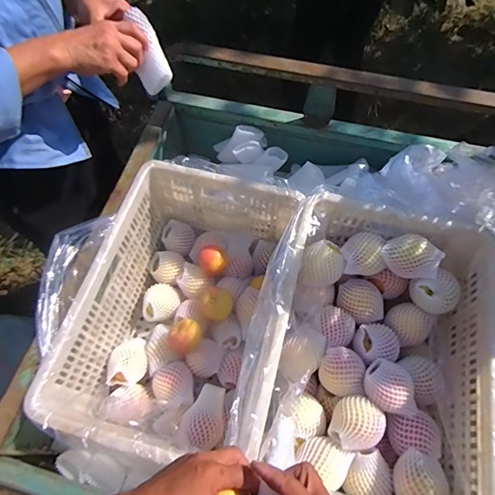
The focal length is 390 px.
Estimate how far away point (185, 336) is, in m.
0.802
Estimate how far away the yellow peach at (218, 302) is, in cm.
85.7
